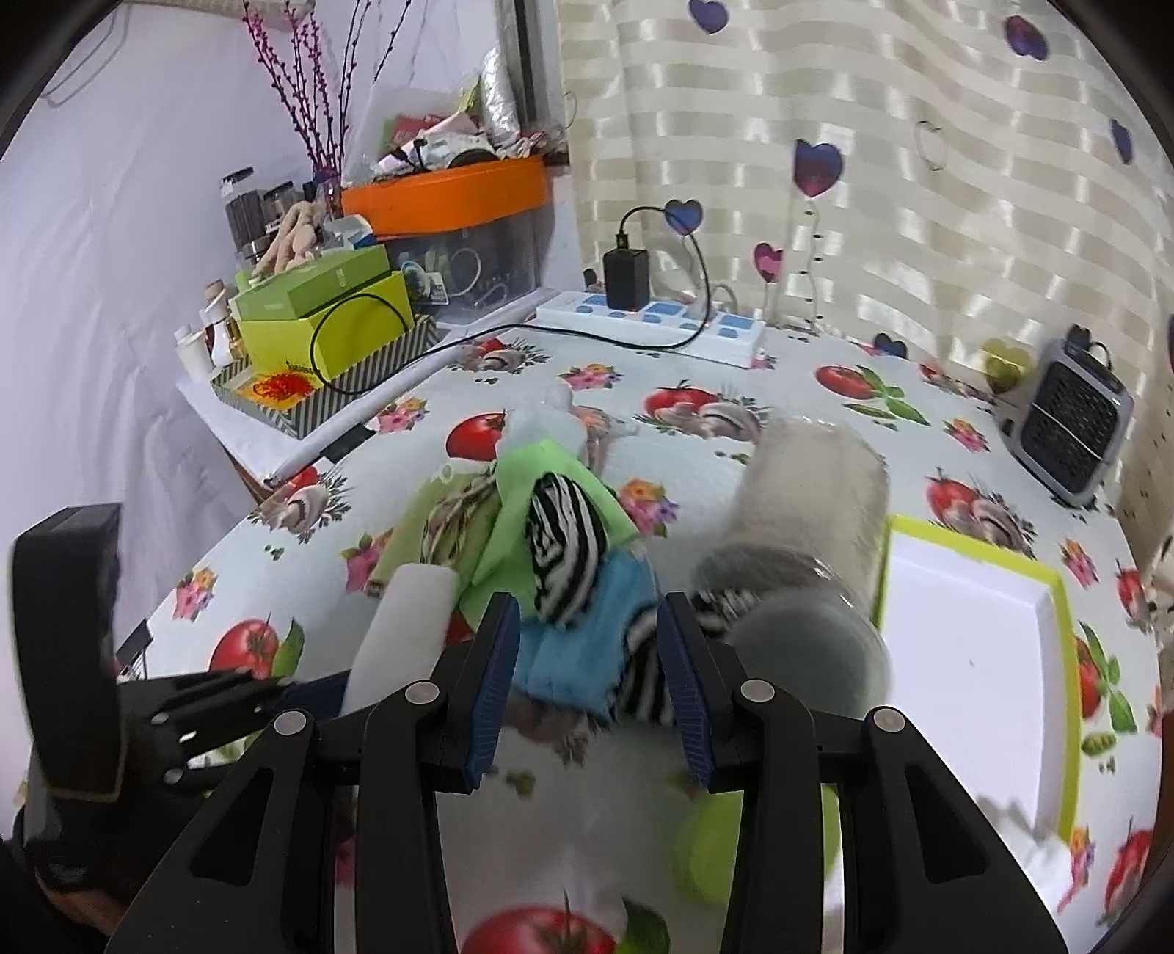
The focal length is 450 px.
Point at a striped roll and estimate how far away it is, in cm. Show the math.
Pixel: (562, 544)
Endpoints: (559, 474), (578, 613)
Span in pixels = sqrt((578 - 559)^2 + (613 - 474)^2) = 140 px
True span ≈ 6.8 cm
Distance = focal length * true span / span in pixels = 450 * 6.8 / 140 = 21.9 cm
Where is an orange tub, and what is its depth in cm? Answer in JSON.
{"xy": [448, 195], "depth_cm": 41.8}
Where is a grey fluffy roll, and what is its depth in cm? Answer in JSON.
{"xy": [808, 514], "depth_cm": 18.4}
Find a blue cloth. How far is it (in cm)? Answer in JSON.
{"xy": [580, 646], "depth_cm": 19.6}
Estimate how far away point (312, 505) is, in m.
0.316
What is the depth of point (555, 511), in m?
0.213
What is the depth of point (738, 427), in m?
0.341
